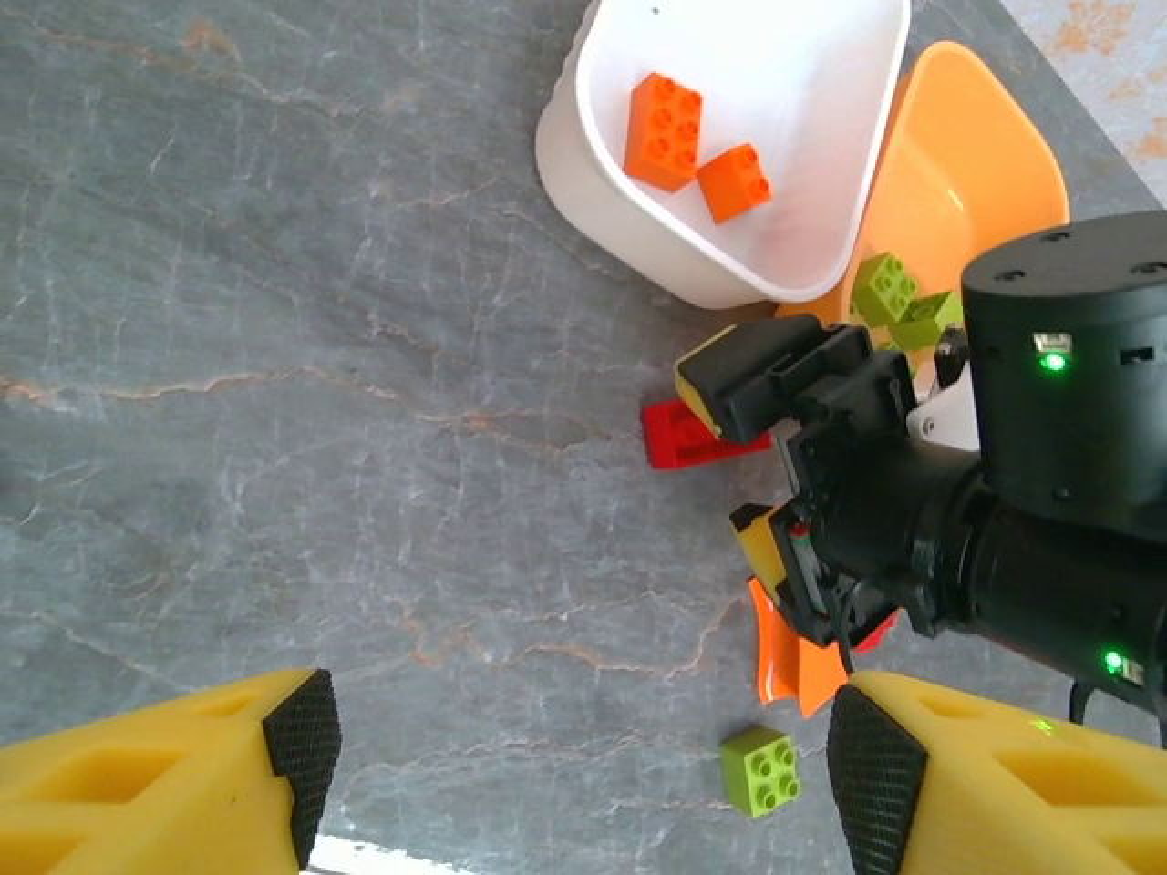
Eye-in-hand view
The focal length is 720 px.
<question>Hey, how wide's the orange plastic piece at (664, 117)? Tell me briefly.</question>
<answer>About 3.5 cm, judging by the image.</answer>
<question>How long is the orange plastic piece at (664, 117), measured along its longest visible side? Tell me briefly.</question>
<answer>Approximately 5.2 cm.</answer>
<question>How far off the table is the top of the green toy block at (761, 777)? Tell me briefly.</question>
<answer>Its top is 2.4 cm up.</answer>
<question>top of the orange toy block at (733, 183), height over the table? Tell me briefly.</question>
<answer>Its top is 3.4 cm up.</answer>
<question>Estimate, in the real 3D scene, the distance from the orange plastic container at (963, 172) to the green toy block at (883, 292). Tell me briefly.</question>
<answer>They're about 13.6 cm apart.</answer>
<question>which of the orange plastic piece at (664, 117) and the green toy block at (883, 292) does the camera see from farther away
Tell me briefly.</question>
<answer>The green toy block, I'd say.</answer>
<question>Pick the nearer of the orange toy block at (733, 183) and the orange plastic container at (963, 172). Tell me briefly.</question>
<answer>The closer one is the orange toy block.</answer>
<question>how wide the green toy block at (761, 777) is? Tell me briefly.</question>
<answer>Probably around 3.4 cm.</answer>
